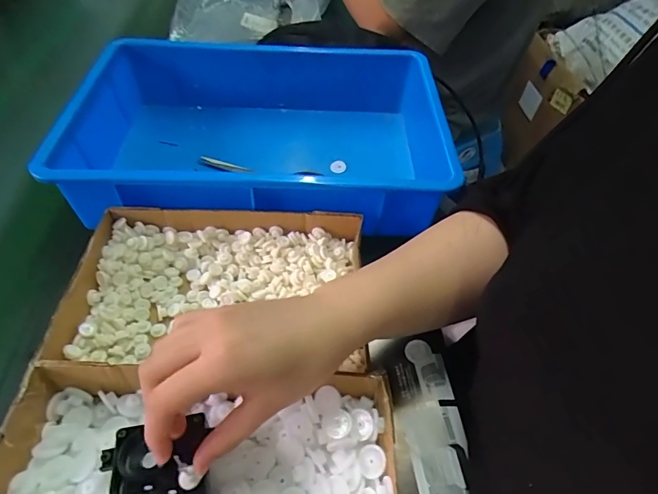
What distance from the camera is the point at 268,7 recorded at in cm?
76.6

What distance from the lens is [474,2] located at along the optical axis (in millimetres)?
642

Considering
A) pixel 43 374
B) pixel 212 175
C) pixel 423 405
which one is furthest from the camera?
pixel 212 175

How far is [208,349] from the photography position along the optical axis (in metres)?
0.25

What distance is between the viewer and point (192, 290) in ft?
1.37

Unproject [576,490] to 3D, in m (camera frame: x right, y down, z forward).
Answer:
(0.153, 0.150, 0.265)

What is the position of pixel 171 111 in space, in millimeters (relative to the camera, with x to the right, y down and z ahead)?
(-214, -185, 586)

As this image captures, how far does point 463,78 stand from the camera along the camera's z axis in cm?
76.0

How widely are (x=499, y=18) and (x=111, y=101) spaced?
596 millimetres

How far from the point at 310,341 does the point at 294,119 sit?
422 millimetres

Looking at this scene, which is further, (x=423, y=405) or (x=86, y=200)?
(x=86, y=200)

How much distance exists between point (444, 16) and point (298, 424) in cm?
61.1

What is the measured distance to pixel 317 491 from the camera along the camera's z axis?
0.30m

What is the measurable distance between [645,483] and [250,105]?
0.57m

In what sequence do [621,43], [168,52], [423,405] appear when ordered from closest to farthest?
[423,405]
[168,52]
[621,43]

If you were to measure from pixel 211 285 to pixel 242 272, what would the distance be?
32mm

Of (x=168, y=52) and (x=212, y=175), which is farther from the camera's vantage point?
(x=168, y=52)

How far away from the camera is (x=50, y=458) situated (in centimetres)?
30.1

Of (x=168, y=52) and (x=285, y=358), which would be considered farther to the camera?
(x=168, y=52)

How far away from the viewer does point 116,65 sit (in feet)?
1.73

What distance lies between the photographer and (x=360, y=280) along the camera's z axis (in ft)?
1.06

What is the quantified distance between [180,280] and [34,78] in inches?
41.14

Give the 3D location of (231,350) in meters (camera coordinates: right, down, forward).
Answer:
(-0.055, 0.058, 0.243)
